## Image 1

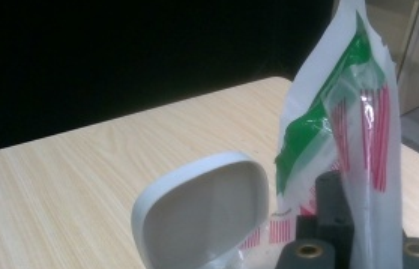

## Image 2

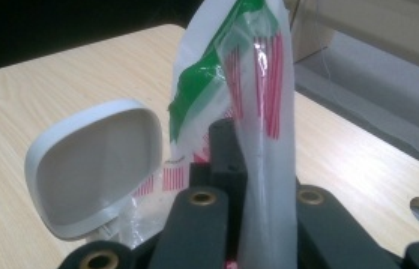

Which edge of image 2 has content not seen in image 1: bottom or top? bottom
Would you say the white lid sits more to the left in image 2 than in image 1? yes
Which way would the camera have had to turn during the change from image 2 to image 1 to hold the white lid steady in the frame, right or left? right
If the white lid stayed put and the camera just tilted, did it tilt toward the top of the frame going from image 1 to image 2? no
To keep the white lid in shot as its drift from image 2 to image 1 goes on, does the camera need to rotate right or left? right
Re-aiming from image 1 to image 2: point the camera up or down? down
